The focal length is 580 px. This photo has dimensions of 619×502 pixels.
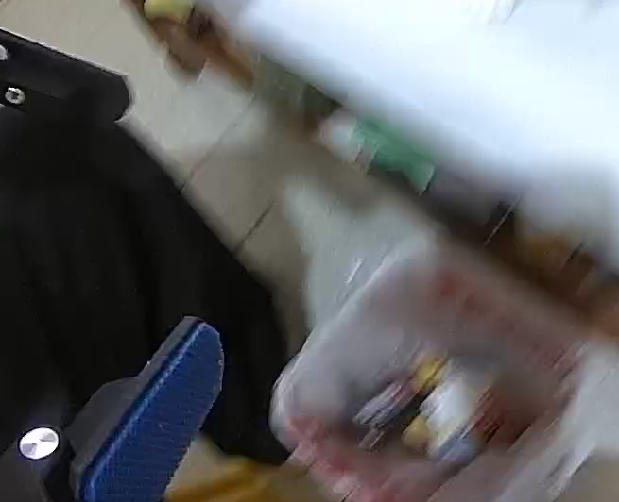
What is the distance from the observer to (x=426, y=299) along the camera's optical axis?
0.559m

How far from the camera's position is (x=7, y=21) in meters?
1.309

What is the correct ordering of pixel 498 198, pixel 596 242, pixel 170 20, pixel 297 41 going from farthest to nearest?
pixel 170 20, pixel 297 41, pixel 498 198, pixel 596 242

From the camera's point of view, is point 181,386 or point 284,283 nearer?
point 181,386

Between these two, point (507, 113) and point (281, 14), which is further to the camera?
point (281, 14)

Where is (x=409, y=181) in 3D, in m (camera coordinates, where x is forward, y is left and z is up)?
(0.565, -0.098, 0.068)

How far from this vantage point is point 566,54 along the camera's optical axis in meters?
0.210

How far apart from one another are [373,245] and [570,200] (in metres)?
0.582

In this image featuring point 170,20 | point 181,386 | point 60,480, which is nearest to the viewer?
point 60,480

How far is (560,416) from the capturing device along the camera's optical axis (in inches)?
16.89

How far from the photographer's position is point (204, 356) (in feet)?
0.376

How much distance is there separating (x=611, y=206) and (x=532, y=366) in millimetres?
372

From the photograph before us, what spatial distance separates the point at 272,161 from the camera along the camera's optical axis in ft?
2.854

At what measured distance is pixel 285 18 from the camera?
0.867 ft

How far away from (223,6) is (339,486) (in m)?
0.374

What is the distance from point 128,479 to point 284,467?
655mm

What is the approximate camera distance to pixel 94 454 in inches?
3.23

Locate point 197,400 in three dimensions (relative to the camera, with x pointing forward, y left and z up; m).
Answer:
(0.112, 0.023, -0.030)

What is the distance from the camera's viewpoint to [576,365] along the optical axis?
437 millimetres

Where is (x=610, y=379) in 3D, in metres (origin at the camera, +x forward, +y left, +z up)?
(0.609, -0.342, -0.163)

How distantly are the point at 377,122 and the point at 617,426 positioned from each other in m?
0.544

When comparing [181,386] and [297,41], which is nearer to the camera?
[181,386]
